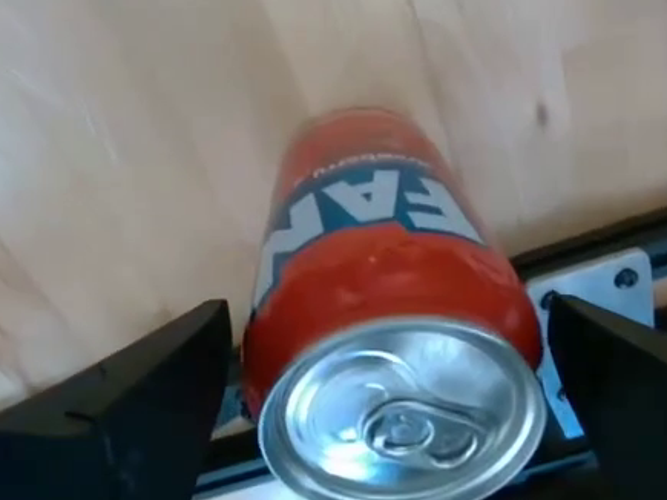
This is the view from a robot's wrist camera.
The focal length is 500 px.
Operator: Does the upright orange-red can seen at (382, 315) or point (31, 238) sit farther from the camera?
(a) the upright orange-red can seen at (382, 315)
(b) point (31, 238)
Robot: (b)
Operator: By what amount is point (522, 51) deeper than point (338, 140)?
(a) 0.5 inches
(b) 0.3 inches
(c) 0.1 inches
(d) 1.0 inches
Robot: (d)
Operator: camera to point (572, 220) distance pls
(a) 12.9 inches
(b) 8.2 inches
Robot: (b)
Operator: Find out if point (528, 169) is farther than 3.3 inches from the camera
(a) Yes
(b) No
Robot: (a)
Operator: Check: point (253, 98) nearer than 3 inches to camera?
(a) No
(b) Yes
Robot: (a)
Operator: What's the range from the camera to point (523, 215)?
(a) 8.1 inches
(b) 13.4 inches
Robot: (a)
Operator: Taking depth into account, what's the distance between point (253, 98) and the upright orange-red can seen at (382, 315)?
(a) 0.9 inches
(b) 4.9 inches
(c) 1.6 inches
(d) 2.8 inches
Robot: (b)
